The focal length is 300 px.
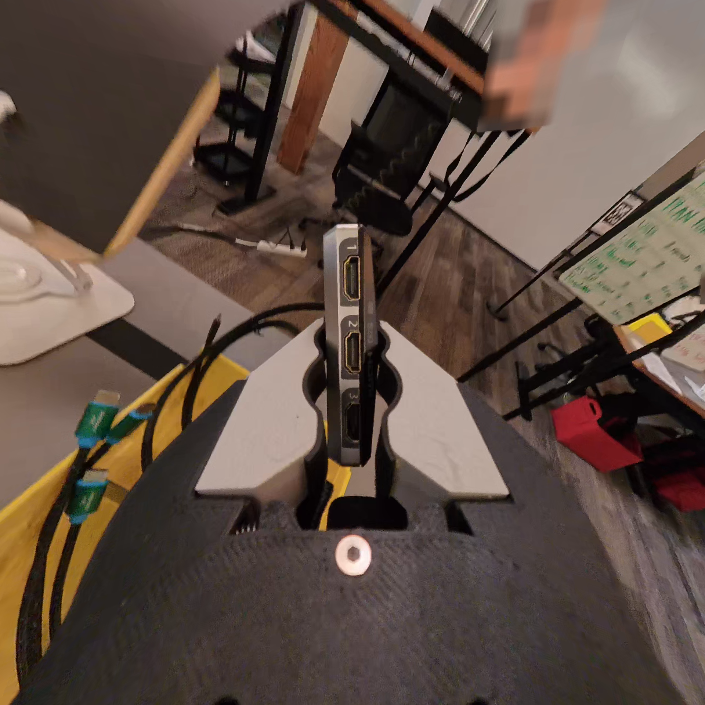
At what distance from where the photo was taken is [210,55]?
25.9 cm

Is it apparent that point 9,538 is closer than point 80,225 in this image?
Yes

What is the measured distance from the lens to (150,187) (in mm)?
257

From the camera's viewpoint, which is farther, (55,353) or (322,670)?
(55,353)

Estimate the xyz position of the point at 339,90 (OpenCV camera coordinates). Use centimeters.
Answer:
(-13.8, -277.6, 313.8)

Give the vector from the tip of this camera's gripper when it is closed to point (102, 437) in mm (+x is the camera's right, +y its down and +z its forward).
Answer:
(-194, 81, 77)

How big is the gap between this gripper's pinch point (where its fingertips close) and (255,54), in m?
2.045

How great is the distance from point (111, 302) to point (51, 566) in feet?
0.995

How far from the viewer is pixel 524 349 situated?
2.616 meters

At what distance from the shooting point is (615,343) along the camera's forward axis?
1695 mm

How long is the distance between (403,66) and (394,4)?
2515mm

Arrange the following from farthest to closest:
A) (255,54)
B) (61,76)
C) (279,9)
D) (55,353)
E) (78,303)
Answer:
(255,54)
(78,303)
(55,353)
(279,9)
(61,76)

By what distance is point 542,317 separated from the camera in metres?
3.323

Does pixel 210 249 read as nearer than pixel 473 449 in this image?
No

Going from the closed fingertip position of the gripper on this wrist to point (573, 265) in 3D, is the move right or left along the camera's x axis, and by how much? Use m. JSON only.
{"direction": "right", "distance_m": 0.565}

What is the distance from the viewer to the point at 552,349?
2.905 m

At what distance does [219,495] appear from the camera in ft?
0.206

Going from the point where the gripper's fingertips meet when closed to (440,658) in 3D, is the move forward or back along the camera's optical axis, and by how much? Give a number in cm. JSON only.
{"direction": "back", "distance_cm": 11.3}

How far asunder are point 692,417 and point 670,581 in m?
1.005

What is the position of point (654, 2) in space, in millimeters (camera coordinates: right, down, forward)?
(2577, -2981, 2521)

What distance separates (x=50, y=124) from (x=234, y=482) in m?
0.355

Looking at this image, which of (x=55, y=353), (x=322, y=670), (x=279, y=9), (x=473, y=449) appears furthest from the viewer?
(x=55, y=353)

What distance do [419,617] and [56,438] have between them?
1.336 feet

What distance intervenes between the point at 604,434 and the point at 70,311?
2.456m

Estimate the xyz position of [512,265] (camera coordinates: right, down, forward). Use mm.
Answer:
(2123, -1150, 3918)

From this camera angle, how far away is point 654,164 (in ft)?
10.154

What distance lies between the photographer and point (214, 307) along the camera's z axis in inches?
19.15
